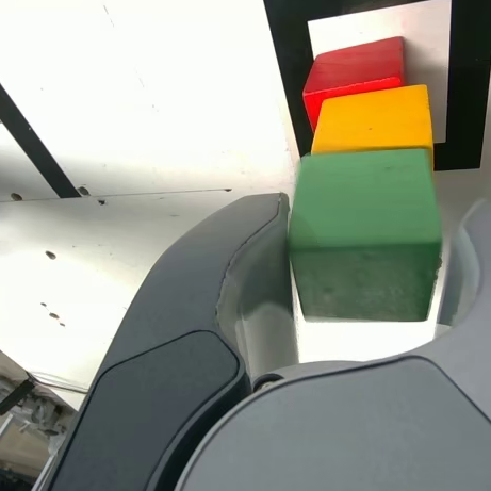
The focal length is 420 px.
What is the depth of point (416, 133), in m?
0.134
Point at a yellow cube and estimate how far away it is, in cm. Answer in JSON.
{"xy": [386, 118], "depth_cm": 14.5}
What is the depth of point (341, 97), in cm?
16.4
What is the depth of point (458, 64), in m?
0.188
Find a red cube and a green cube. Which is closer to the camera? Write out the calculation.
Red cube: pixel (366, 67), depth ~ 17.1 cm
Green cube: pixel (364, 240), depth ~ 10.3 cm
Depths: 10.3 < 17.1
Closer: green cube
